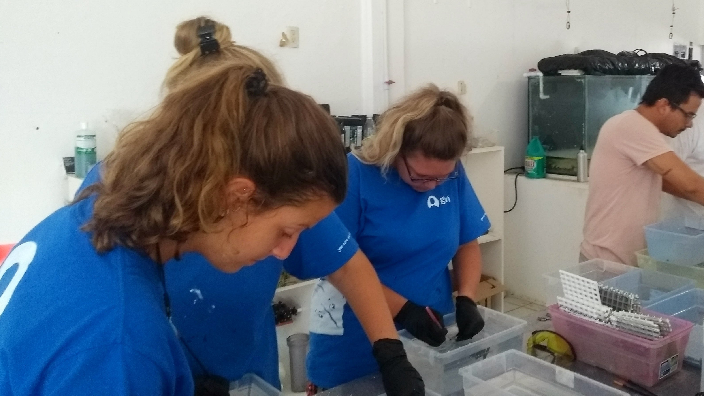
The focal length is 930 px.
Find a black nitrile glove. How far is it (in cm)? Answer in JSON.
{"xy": [400, 379], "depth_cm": 187.7}
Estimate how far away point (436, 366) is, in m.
2.051
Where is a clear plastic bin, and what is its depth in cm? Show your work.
Position in the image: (625, 347)
Edge pixels: (552, 326), (683, 361)
Apparent span = √((683 - 552)² + (361 - 326)²) = 136 px
Actual span ≈ 31.0 cm
Distance from the camera = focal length · actual span / apparent span = 930 · 31.0 / 136 = 212.0 cm
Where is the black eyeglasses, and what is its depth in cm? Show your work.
Position in the image: (428, 179)
Edge pixels: (405, 170), (459, 177)
Apparent span = √((459 - 405)² + (177 - 170)²) = 54 px
Actual span ≈ 14.2 cm
Distance from the camera = focal length · actual span / apparent span = 930 · 14.2 / 54 = 244.6 cm
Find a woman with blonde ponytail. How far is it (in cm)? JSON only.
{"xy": [247, 292], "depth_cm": 199.6}
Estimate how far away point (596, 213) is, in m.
3.072
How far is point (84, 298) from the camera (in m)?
1.324
